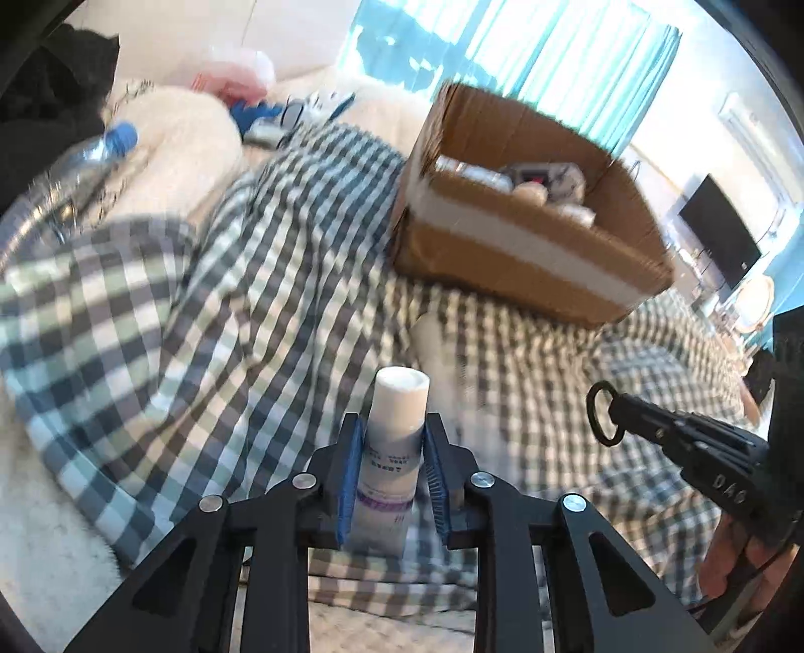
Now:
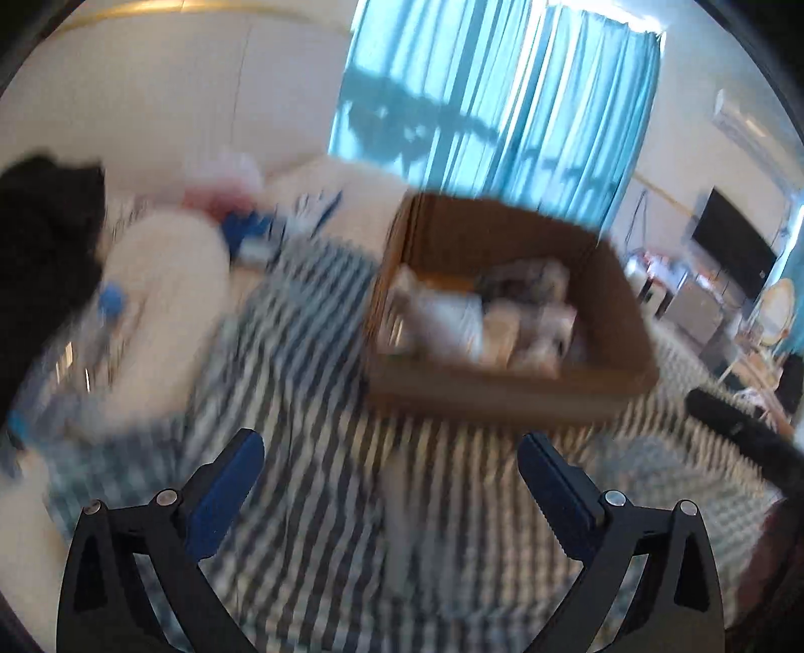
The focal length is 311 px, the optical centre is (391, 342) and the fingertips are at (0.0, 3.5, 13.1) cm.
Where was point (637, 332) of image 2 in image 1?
[653, 233]
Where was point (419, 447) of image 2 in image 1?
[450, 311]
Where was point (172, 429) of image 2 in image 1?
[189, 229]
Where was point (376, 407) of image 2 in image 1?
[402, 268]
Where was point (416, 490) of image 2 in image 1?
[453, 350]
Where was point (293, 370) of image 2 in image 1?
[318, 219]
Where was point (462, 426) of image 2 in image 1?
[488, 300]
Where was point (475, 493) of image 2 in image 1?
[509, 361]
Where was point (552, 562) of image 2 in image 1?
[584, 447]
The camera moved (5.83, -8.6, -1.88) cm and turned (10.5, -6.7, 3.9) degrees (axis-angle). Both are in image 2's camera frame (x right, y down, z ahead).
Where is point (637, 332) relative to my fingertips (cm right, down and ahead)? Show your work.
Same point in image 1: (653, 233)
Lens distortion: too large to triangulate
Depth: about 23.6 cm
Right of the camera: about 24.4 cm
Down from the camera: about -0.9 cm
From the fingertips = (right, down, depth) - fingertips = (24.4, -0.9, 23.6) - (0.0, 3.5, 13.1) = (24.4, -4.4, 10.5) cm
Would closing now pinch that exact spot? no
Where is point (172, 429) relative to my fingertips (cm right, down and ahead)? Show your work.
Same point in image 1: (189, 229)
Lens distortion: too large to triangulate
Depth: about 17.0 cm
Right of the camera: about -15.3 cm
Down from the camera: about 6.0 cm
From the fingertips = (right, down, depth) - fingertips = (-15.3, 6.0, 17.0) - (0.0, 3.5, 13.1) = (-15.3, 2.5, 3.9) cm
Would closing now pinch that exact spot? no
